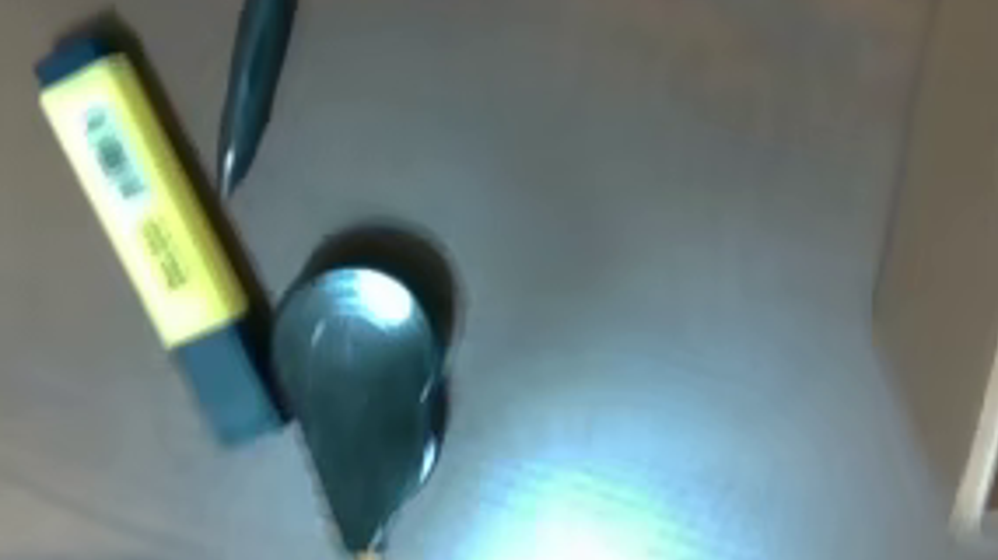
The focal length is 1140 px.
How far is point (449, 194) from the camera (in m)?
0.29
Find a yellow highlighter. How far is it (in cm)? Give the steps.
Position in the image: (99, 113)
Edges: (68, 40), (258, 434)
Size in the image = sqrt((258 - 68)**2 + (434 - 40)**2) = 437 px
True size ~ 11.6 cm
Distance = focal length * true size / size in the image = 1140 * 11.6 / 437 = 30.3 cm
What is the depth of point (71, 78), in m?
0.29
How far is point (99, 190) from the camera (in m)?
0.30
